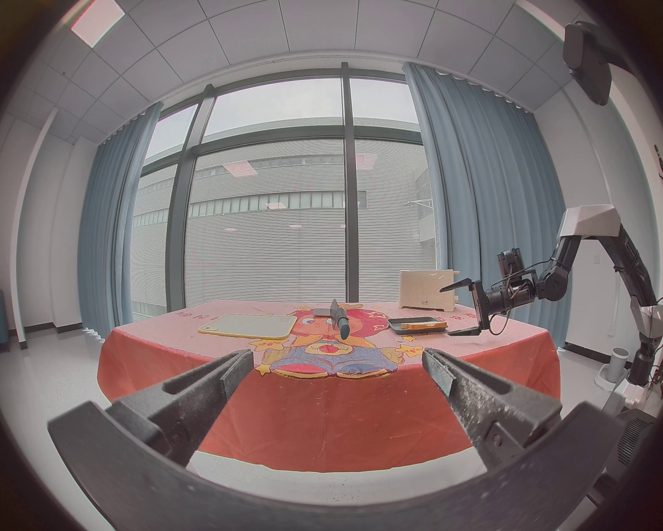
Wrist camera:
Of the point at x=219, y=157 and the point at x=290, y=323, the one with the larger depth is the point at x=219, y=157.
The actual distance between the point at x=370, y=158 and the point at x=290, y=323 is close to 1.30 metres.
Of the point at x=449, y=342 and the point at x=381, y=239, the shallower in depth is the point at x=449, y=342.
